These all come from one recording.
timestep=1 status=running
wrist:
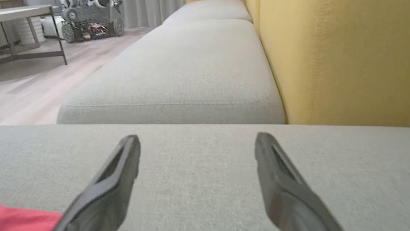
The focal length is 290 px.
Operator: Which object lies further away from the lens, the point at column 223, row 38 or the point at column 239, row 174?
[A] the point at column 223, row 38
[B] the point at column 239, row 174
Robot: A
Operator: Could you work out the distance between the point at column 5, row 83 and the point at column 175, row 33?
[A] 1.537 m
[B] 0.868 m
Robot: A
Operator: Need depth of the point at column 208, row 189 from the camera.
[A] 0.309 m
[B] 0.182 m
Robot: A
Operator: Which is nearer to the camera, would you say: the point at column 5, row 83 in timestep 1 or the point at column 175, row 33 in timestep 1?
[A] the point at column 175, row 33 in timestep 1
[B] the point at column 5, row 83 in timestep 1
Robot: A
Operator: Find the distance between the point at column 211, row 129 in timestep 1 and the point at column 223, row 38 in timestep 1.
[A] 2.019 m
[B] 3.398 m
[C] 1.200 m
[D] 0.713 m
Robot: D
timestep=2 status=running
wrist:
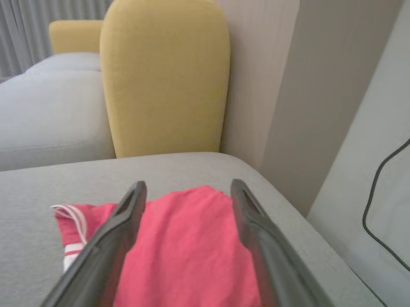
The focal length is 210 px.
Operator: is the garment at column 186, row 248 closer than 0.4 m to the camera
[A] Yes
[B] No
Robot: A
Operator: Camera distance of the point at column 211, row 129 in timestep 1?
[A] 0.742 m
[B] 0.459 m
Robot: B
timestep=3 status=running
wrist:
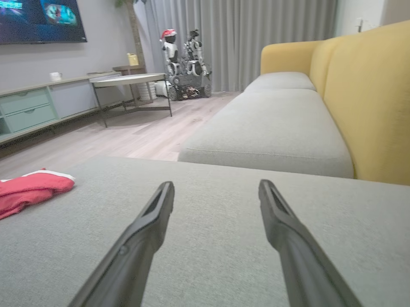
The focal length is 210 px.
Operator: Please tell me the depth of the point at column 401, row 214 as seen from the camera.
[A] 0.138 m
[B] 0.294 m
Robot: B
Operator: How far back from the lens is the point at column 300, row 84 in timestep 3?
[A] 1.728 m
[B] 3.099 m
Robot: A
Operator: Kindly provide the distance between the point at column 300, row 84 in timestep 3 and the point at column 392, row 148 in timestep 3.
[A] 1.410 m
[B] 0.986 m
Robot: A
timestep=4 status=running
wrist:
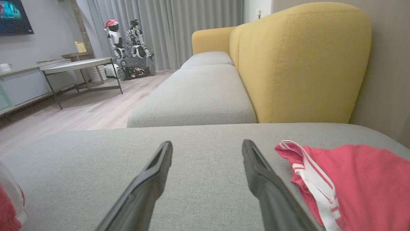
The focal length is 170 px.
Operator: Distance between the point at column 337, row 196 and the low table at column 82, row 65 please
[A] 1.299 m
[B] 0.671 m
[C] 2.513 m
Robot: C
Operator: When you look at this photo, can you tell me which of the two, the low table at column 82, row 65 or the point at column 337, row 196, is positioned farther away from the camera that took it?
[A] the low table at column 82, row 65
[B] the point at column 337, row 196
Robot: A
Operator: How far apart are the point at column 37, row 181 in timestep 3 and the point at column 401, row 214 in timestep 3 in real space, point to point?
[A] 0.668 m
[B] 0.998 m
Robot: A
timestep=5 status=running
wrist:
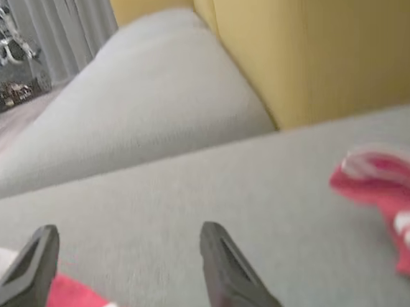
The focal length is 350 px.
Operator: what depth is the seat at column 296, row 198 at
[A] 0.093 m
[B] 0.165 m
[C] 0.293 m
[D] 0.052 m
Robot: C
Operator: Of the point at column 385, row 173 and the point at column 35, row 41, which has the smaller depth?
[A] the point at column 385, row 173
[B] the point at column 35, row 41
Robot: A
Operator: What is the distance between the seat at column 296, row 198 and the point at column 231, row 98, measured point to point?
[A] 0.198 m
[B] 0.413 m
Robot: B
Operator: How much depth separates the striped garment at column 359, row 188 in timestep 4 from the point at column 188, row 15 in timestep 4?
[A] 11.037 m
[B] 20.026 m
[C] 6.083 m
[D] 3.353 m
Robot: D
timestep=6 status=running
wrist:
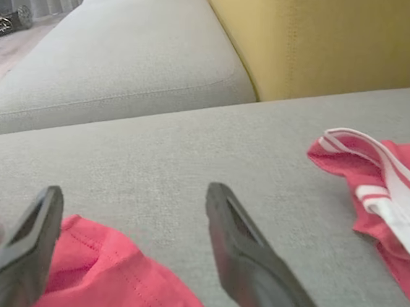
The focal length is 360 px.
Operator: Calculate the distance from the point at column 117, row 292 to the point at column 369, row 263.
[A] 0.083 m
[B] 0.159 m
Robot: B
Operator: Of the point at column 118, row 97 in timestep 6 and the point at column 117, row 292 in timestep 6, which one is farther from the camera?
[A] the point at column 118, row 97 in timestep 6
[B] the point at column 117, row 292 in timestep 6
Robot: A
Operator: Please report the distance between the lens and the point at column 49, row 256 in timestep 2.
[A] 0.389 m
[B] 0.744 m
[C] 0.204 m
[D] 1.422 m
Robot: C
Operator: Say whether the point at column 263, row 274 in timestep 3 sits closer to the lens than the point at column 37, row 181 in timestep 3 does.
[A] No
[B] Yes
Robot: B
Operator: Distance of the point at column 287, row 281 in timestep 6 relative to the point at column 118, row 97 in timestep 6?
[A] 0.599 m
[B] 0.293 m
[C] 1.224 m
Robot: A
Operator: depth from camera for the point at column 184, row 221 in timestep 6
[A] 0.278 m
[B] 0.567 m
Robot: A
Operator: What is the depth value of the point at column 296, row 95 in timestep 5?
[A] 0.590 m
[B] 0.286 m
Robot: A
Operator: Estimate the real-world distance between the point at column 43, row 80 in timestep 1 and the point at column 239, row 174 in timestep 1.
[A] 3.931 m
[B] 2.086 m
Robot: B
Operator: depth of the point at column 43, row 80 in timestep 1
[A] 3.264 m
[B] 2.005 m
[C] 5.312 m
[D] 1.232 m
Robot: B
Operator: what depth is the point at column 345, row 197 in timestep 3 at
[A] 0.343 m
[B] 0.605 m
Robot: A
